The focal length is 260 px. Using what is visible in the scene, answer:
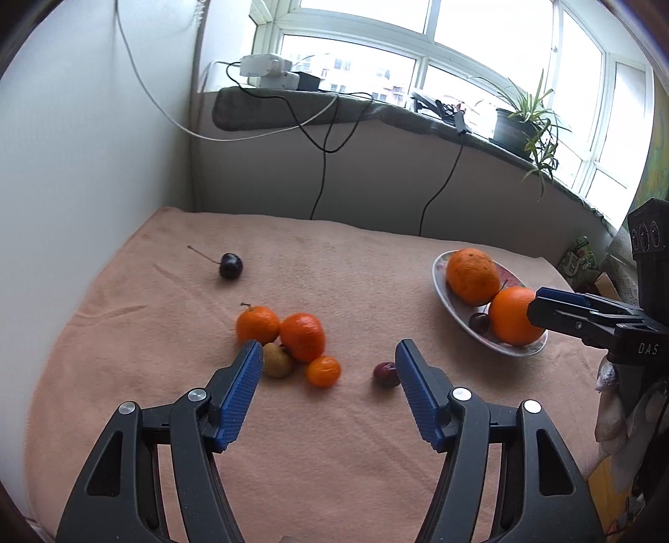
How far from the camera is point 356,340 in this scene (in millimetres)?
230

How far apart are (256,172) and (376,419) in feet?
1.500

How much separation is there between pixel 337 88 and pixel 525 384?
1278mm

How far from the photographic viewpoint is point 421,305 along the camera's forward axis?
27.8cm

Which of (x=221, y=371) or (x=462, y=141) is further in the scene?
(x=462, y=141)

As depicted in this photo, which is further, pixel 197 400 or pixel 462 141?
pixel 462 141

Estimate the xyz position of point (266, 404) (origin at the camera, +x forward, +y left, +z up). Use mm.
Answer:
(167, 46, -92)

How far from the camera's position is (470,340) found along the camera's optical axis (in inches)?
9.66

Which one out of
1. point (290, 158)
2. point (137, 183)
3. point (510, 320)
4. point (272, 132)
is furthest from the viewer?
point (290, 158)

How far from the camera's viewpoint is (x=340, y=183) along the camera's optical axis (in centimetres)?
47.5

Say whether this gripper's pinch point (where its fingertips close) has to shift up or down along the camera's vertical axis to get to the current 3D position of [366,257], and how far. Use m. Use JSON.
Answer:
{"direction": "up", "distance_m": 0.062}

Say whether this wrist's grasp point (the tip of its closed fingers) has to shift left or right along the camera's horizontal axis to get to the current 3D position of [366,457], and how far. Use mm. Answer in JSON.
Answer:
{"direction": "right", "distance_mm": 26}

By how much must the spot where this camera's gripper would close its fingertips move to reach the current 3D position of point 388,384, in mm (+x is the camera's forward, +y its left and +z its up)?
(54, -46, -48)

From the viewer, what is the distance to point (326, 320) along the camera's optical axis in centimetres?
24.2

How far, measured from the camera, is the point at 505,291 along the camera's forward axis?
0.235 m

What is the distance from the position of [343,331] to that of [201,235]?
0.225 metres

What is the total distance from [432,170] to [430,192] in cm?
4.9

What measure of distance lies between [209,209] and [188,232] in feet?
0.710

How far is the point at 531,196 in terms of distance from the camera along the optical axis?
20.01 inches

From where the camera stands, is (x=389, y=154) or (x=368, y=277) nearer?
(x=368, y=277)

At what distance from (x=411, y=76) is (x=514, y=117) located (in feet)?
2.490

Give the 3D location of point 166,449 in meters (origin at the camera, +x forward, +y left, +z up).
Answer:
(0.119, 0.111, -0.117)

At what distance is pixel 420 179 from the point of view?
1.562ft

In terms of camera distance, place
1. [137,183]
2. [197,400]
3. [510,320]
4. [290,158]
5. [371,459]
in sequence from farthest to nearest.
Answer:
1. [290,158]
2. [137,183]
3. [510,320]
4. [371,459]
5. [197,400]

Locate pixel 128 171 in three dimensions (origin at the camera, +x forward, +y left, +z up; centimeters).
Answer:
(23.8, 26.3, 13.9)

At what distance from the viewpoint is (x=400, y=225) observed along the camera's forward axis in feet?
1.771

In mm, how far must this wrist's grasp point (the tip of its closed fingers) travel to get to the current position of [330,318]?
115
